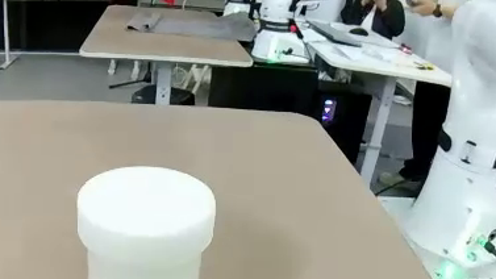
Query: If someone blew on the white cap at pixel (140, 213) from the side facing the middle of the photo, which way would it drift in the image, left or right?
(a) right (b) left
Result: (b) left
Query: Which thirds line could the white cap at pixel (140, 213) reach without crossing the centre of the frame: left or right?
(a) left (b) right
Result: (a) left
